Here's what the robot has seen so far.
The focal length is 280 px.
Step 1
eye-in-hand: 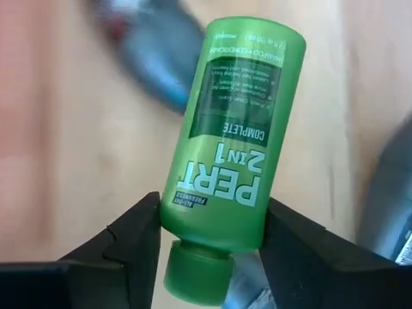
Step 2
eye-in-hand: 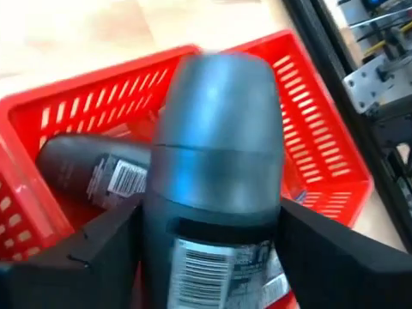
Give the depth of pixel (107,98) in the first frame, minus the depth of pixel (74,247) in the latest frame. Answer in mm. 107 mm
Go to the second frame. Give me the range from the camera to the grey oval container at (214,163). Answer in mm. 78 mm
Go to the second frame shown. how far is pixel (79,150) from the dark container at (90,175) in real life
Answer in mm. 13 mm
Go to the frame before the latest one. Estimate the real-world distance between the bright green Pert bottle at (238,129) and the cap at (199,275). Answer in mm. 47 mm
